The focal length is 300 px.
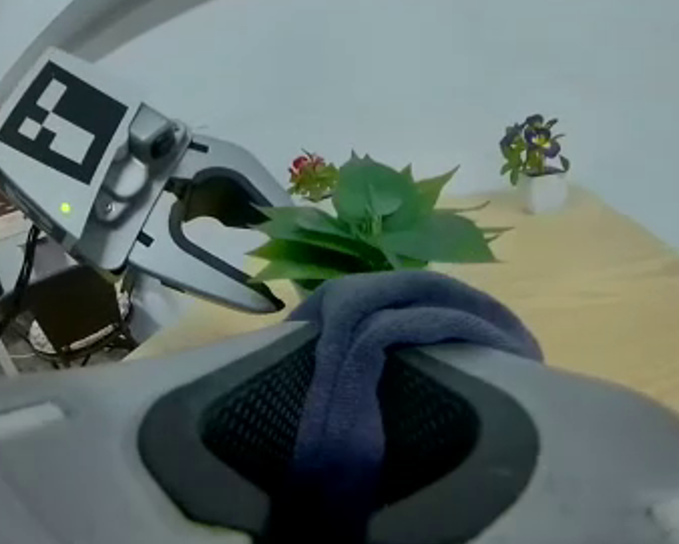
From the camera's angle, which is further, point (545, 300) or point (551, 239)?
point (551, 239)

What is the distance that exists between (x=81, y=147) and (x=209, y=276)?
0.097m

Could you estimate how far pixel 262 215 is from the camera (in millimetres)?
204

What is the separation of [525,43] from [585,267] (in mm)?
447

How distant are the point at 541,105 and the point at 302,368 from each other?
0.634 metres

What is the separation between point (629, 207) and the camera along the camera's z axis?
1.623ft

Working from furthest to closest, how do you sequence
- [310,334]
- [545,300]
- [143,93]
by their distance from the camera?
[143,93] → [545,300] → [310,334]

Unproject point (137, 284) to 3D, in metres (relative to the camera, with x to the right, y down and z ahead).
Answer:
(-0.751, 0.081, 1.063)

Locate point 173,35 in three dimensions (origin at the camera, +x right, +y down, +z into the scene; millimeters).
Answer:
(-468, -602, 595)

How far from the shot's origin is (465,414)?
0.226ft

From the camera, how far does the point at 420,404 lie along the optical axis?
87 millimetres

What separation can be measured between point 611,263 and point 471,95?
1.325ft

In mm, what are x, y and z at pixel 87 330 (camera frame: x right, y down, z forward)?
(-745, 220, 803)

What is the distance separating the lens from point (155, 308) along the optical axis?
1.050m

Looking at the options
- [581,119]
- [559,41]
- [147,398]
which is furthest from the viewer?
[581,119]

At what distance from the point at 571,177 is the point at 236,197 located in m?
0.637

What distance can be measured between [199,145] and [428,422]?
19.5cm

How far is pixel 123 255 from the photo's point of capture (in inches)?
5.86

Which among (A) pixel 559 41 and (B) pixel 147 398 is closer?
(B) pixel 147 398

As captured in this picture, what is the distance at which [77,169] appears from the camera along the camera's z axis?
11.6 cm

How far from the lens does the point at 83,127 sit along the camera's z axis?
0.114 meters

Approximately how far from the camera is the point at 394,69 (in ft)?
1.653

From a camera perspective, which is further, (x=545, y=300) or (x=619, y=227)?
(x=619, y=227)
